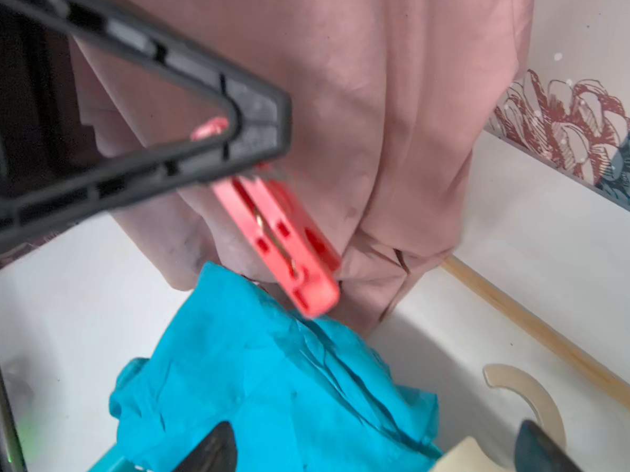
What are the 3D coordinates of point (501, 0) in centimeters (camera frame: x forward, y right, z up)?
(28.5, 16.2, 19.0)

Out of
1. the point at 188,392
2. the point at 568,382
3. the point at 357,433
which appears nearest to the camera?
the point at 357,433

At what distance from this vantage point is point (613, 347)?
1.124 feet

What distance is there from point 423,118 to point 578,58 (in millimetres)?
295

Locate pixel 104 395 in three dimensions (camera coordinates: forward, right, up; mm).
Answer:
(437, -226, -165)

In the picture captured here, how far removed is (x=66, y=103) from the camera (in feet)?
0.338

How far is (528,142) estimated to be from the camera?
550mm

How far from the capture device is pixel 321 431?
0.247m

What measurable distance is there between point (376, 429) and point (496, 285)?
0.255m

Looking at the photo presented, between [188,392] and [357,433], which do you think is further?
[188,392]

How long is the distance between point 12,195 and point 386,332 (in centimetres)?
37.0

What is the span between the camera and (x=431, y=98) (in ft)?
1.073

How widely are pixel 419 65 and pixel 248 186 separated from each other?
0.841ft

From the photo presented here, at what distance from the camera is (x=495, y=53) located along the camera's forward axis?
305 mm

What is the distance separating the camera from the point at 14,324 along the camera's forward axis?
1.693ft

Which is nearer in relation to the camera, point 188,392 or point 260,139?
point 260,139

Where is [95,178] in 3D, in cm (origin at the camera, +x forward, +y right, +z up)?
(9.2, -4.9, 1.2)

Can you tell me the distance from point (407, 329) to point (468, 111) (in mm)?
232

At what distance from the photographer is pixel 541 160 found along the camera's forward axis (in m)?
0.544

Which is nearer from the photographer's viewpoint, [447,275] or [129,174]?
[129,174]

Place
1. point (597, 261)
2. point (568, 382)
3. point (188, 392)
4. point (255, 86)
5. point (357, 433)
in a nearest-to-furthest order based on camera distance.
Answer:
point (255, 86)
point (357, 433)
point (188, 392)
point (568, 382)
point (597, 261)

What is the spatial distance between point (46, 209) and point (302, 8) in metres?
0.224

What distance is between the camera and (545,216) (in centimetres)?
45.0
